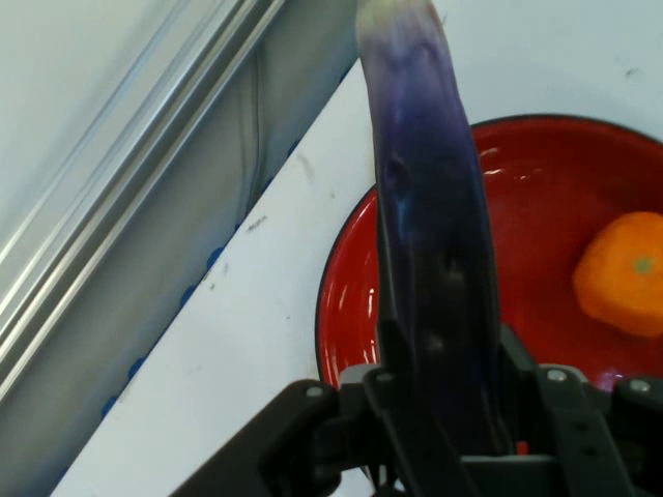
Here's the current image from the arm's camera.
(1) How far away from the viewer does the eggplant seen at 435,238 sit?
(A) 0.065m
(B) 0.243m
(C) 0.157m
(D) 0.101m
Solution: (C)
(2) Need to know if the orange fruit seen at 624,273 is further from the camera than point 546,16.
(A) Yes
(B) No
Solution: (B)
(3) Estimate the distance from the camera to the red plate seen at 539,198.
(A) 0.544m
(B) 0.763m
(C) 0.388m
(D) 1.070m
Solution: (C)
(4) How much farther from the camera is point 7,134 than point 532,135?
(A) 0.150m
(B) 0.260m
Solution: (A)
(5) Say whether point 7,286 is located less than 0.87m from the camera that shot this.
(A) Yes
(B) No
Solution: (A)
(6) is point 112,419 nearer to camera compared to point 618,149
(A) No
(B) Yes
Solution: (A)
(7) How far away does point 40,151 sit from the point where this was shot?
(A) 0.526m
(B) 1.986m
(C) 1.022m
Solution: (A)
